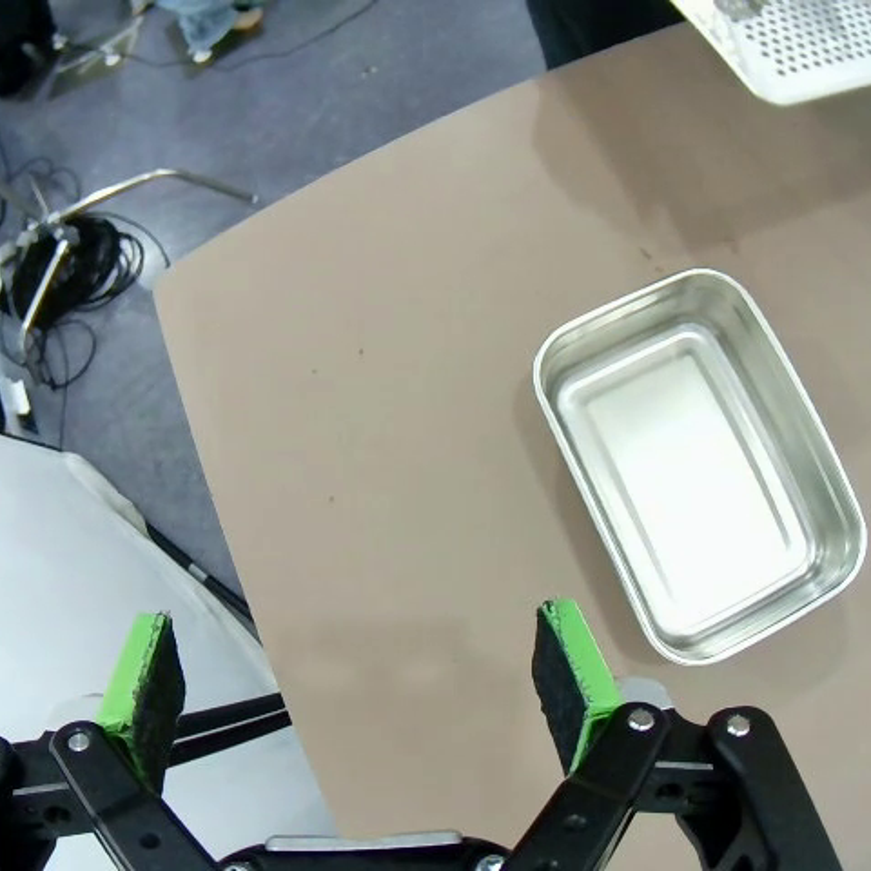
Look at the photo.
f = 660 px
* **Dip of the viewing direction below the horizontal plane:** 73 degrees
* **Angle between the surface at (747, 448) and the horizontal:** 2 degrees
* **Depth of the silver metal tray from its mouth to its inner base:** 1.9 inches
